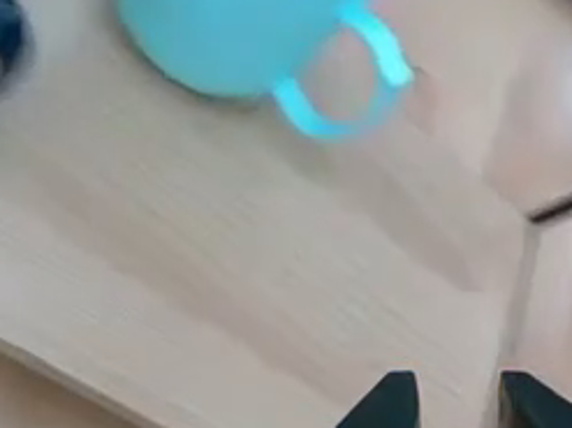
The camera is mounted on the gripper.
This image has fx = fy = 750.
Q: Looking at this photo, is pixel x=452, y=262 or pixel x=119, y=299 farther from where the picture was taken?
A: Pixel x=452, y=262
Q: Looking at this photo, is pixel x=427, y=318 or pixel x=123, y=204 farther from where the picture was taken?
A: Pixel x=427, y=318
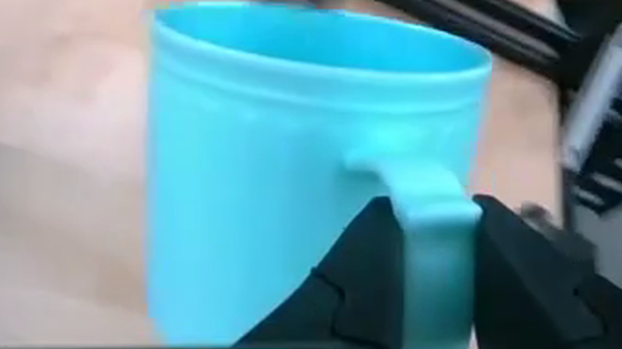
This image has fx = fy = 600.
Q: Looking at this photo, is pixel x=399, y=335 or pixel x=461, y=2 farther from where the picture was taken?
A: Pixel x=461, y=2
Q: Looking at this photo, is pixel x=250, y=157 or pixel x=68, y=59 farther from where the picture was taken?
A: Pixel x=68, y=59
